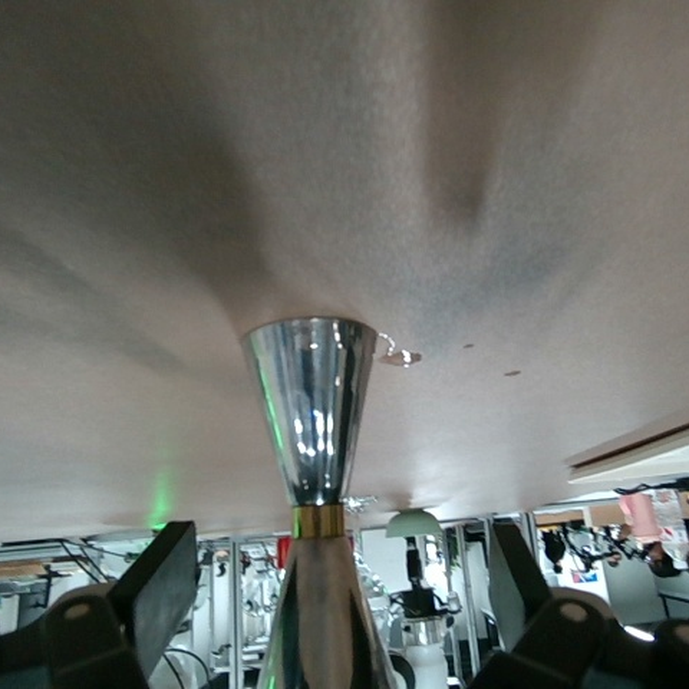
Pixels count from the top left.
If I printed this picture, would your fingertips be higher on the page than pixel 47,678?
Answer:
Yes.
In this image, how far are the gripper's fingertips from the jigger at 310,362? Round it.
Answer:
Looks like 6 cm.
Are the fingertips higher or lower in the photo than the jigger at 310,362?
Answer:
The fingertips are lower in the photo.
